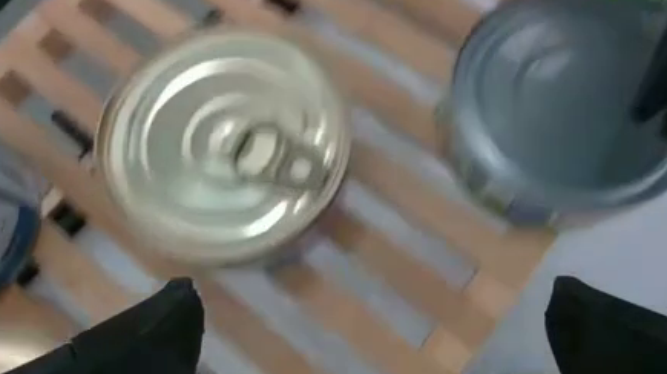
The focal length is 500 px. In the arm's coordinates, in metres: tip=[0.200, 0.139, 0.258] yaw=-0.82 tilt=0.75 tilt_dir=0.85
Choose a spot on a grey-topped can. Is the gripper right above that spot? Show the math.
Grey-topped can: at (571, 104)
Where the gripper would land: (377, 352)
Error right in the image ≈ 0.066 m
Error up in the image ≈ 0.072 m
Image right, in the arm's axes = (cos(yaw), sin(yaw)) = (cos(-0.82), sin(-0.82)) = (0.682, -0.731)
Image up, in the arm's axes = (-sin(yaw), cos(yaw)) = (0.731, 0.682)
Move = error right × image right + error up × image up = 0.066 × (0.682, -0.731) + 0.072 × (0.731, 0.682) = (0.098, 0.001) m
New position = tip + move = (0.200, 0.139) + (0.098, 0.001) = (0.298, 0.140) m
Distance to move = √(0.098² + 0.001²) = 0.098 m
Lined up (within 0.02 m)? 0.098 ≥ 0.02, so no
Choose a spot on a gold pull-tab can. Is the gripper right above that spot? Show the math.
Gold pull-tab can: at (223, 146)
Where the gripper would land: (377, 352)
Error right in the image ≈ -0.050 m
Error up in the image ≈ 0.063 m
Image right, in the arm's axes = (cos(yaw), sin(yaw)) = (cos(-0.82), sin(-0.82)) = (0.682, -0.731)
Image up, in the arm's axes = (-sin(yaw), cos(yaw)) = (0.731, 0.682)
Move = error right × image right + error up × image up = -0.050 × (0.682, -0.731) + 0.063 × (0.731, 0.682) = (0.012, 0.080) m
New position = tip + move = (0.200, 0.139) + (0.012, 0.080) = (0.212, 0.219) m
Distance to move = √(0.012² + 0.080²) = 0.081 m
Lined up (within 0.02 m)? 0.081 ≥ 0.02, so no
